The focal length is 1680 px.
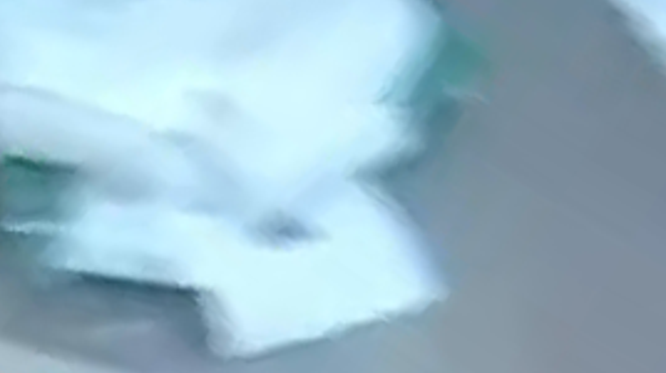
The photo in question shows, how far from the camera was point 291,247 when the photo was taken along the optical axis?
591 millimetres

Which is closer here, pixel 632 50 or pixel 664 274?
pixel 664 274

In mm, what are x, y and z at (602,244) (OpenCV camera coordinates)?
(96, 21, 614)

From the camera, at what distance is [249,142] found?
1.921 feet

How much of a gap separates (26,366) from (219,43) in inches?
5.12

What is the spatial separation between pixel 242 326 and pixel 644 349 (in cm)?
14.0

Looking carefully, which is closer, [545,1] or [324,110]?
[324,110]

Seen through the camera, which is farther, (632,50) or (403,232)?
(632,50)

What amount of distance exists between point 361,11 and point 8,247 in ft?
0.509

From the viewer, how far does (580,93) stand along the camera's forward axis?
660 mm

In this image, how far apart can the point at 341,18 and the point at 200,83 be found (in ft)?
0.215

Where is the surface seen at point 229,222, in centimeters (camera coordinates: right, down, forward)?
(-3.6, 1.3, 58.5)

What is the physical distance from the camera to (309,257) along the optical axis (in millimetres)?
592

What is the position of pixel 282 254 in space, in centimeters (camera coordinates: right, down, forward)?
(-1.8, 2.4, 58.9)

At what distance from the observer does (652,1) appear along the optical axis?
718 millimetres

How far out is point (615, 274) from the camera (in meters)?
0.609

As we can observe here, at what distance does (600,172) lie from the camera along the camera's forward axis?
63.3cm

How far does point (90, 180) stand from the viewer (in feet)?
1.915

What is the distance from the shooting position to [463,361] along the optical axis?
1.922 feet

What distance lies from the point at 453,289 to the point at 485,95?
0.286 feet

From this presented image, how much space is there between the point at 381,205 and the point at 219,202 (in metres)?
0.060
